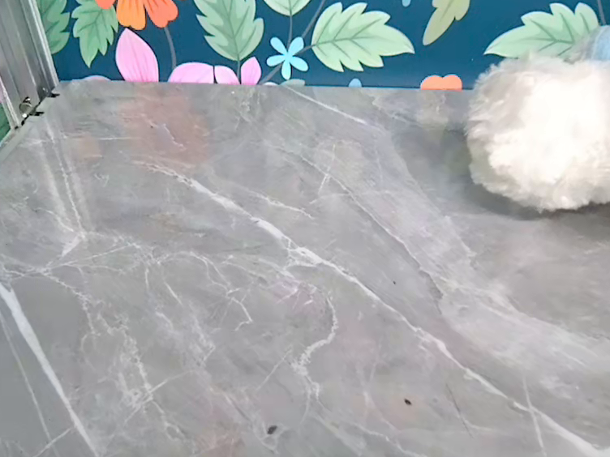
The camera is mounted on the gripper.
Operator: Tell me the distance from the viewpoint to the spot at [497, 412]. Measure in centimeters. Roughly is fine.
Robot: 21 centimeters.
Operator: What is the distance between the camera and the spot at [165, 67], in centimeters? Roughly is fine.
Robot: 45 centimeters.
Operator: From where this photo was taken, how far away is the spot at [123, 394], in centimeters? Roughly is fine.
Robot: 22 centimeters.
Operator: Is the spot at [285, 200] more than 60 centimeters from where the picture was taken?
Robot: Nope.
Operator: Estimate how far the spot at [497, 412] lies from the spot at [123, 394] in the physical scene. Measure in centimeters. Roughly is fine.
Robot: 15 centimeters.
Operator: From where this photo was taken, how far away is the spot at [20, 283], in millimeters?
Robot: 275 millimeters.
